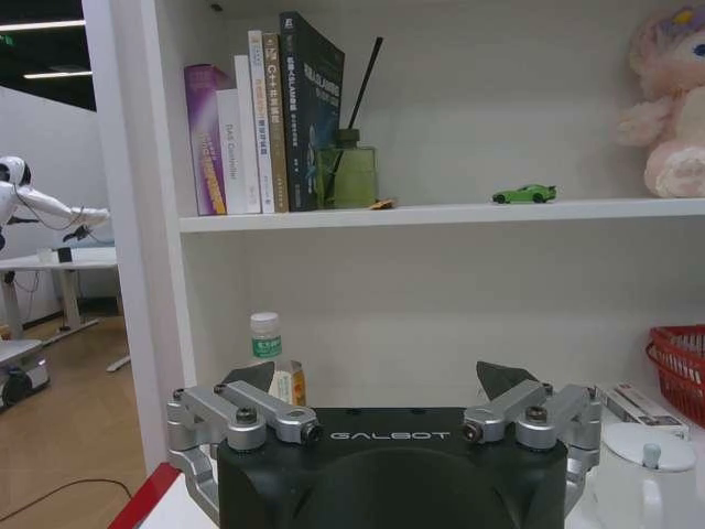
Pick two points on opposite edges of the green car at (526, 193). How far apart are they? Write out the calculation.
Real size ≈ 8.0 cm
Edges: (494, 193), (556, 193)
Apparent size = 556 − 494 = 62 px
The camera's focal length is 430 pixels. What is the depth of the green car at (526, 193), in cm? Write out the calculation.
Distance from the camera = focal length × real size ÷ apparent size = 430 × 8.0 ÷ 62 = 55.5 cm
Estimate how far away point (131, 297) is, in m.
0.849
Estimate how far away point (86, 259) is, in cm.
302.2
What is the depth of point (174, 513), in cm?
51.8
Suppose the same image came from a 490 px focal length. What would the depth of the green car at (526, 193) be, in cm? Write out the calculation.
Distance from the camera = focal length × real size ÷ apparent size = 490 × 8.0 ÷ 62 = 63.2 cm
